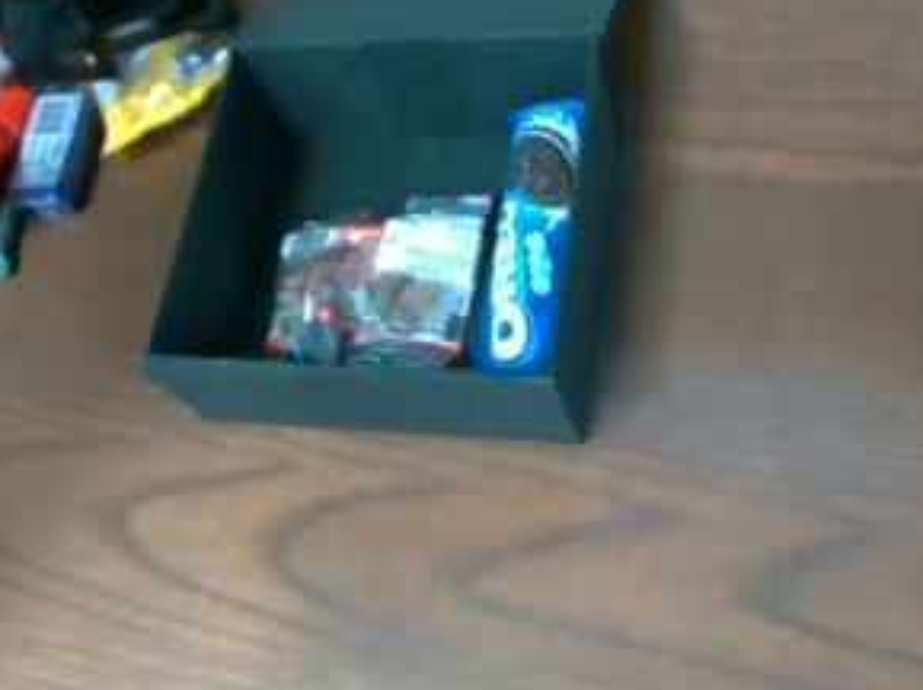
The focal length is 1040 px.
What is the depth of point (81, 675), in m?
0.52
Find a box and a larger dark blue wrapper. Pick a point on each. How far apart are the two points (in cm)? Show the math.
Box: pixel (439, 23), depth ≈ 51.3 cm
Larger dark blue wrapper: pixel (531, 228), depth ≈ 49.6 cm
Gap across the image ≈ 11.5 cm
Depth gap = 51.3 − 49.6 = 1.7 cm
Straight-line distance = √(gap across the image² + depth gap²) = √(11.5² + 1.7²) = 11.6 cm
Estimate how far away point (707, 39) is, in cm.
56.7
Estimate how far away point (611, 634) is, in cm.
46.7
